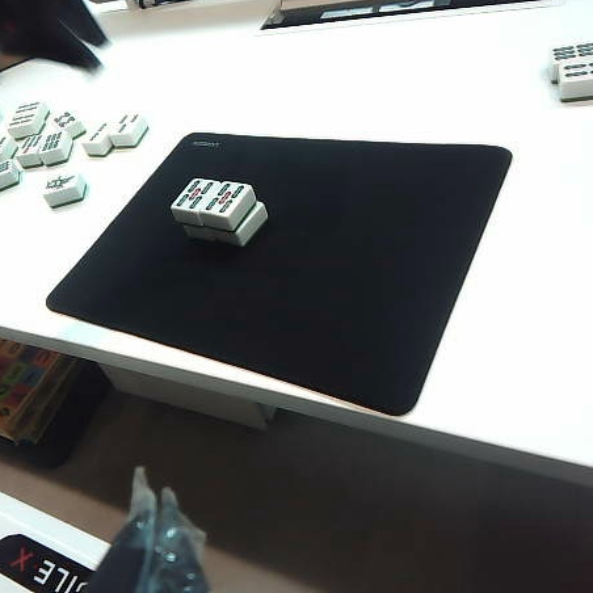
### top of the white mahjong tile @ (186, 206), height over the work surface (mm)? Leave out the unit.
49

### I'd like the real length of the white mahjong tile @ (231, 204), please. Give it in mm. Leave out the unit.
48

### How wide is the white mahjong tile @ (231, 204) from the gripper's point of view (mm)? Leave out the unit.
34

